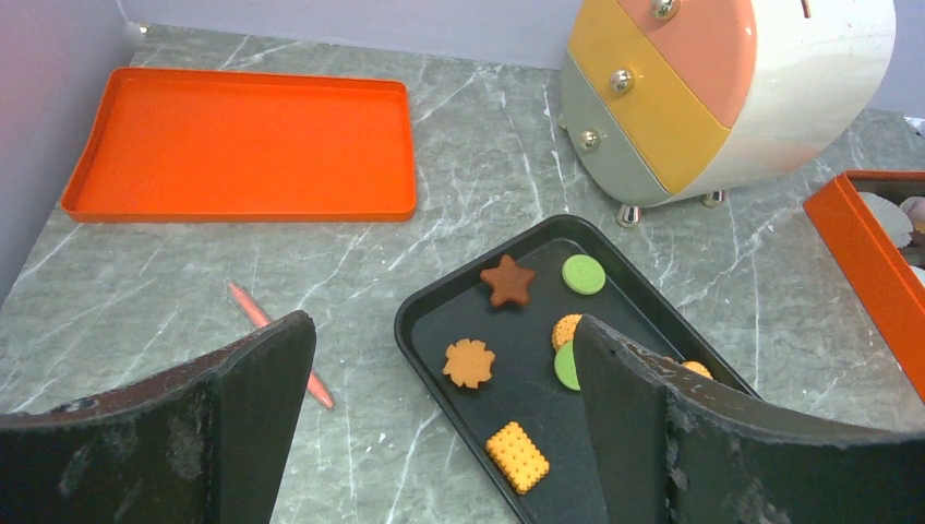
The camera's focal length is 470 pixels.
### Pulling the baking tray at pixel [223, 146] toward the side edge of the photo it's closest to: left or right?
Left

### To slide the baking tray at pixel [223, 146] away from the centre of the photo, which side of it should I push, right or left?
Right

